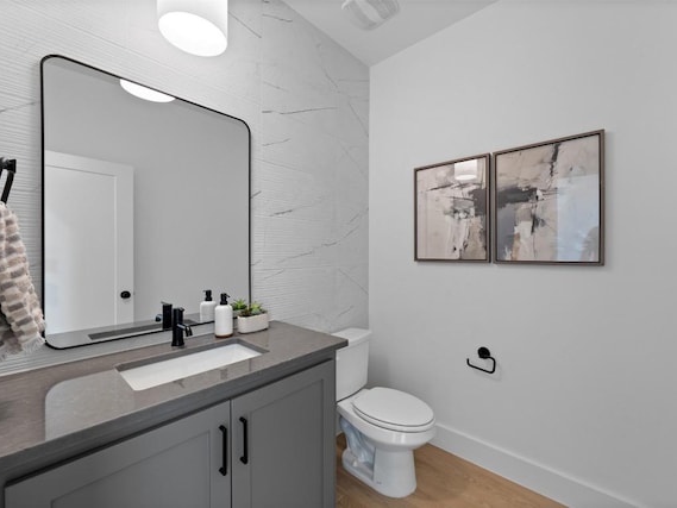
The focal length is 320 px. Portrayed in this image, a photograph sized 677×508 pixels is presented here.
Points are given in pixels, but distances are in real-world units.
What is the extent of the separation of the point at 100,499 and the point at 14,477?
18cm

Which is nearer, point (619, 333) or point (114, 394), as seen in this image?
point (114, 394)

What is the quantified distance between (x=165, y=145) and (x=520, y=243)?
5.73 ft

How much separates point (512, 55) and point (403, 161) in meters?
0.81

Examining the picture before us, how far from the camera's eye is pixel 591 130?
146cm

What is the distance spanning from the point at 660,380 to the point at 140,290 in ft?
7.11

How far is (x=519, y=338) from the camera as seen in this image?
1699 millimetres

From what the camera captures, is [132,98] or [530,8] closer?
[132,98]

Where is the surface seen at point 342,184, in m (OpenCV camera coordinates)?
(0.03, -0.46, 2.17)

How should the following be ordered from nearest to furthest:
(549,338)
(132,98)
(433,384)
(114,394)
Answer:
(114,394) < (132,98) < (549,338) < (433,384)

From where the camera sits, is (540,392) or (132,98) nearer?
(132,98)

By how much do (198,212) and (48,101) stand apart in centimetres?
59

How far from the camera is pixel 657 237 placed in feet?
4.31

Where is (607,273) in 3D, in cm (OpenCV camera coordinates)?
(122, 9, 143)

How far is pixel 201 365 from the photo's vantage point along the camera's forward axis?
1.31m

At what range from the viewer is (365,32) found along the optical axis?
202cm

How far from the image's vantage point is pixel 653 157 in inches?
51.8

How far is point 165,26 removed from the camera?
122 cm

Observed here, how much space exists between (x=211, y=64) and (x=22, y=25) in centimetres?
63

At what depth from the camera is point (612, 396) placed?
4.67ft

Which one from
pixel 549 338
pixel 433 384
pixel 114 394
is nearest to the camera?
pixel 114 394

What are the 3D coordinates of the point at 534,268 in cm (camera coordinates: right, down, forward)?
(102, 7, 164)

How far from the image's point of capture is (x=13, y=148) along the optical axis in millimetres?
1049
